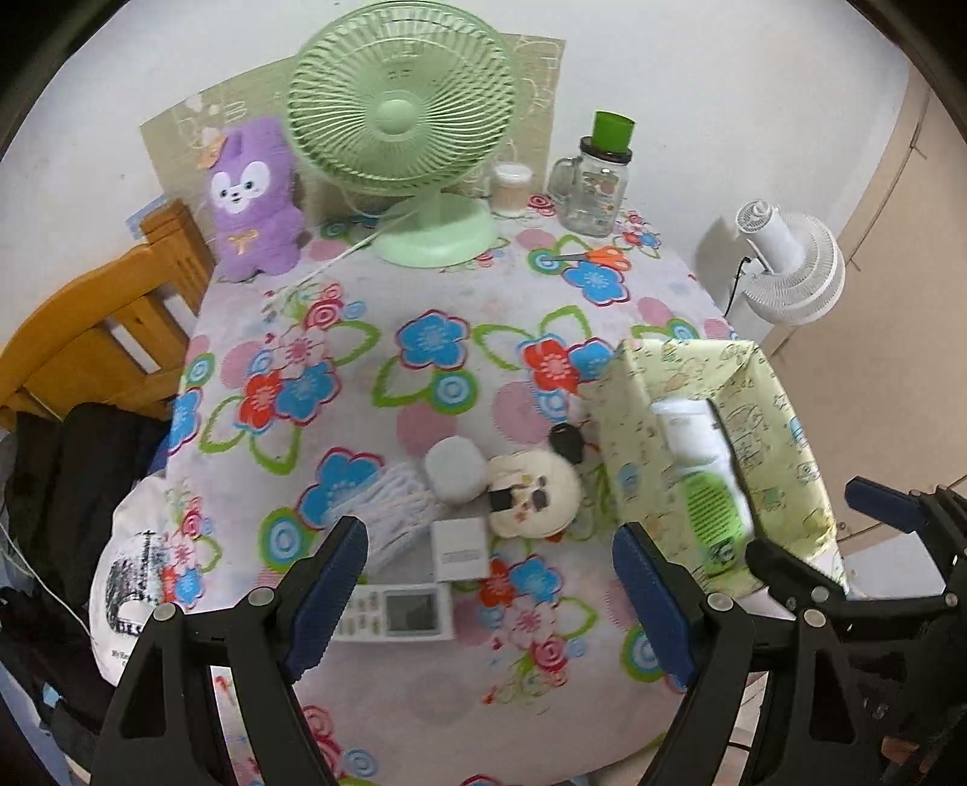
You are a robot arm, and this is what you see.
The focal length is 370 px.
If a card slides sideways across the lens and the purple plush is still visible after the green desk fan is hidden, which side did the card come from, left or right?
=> Right
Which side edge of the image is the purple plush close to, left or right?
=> Left
